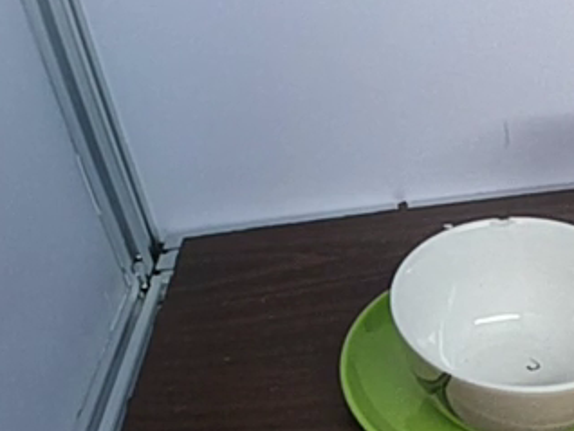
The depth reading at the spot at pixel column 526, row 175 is 48 centimeters.
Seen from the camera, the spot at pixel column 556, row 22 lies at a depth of 41 centimeters.
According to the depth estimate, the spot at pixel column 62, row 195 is 42 centimeters from the camera.
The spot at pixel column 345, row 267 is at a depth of 41 centimeters.
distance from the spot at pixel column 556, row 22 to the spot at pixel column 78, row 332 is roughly 42 centimeters
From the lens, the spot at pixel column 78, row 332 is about 40 centimeters away.
